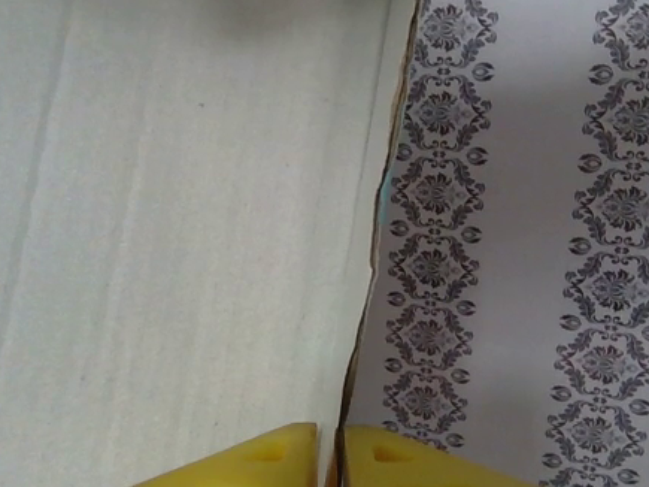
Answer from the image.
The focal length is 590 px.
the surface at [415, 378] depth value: 0.492 meters.
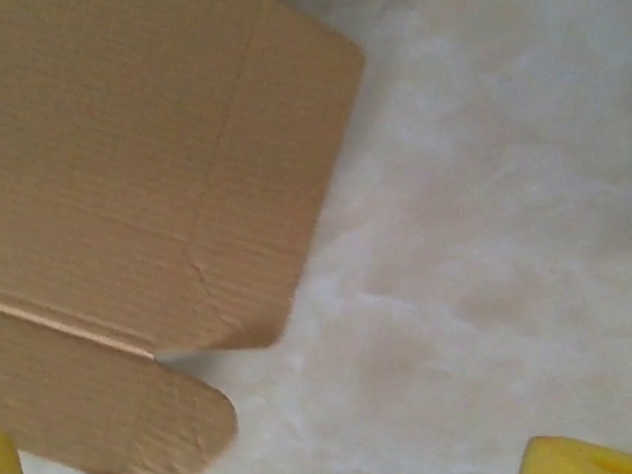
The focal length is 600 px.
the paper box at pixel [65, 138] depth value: 0.231 meters.
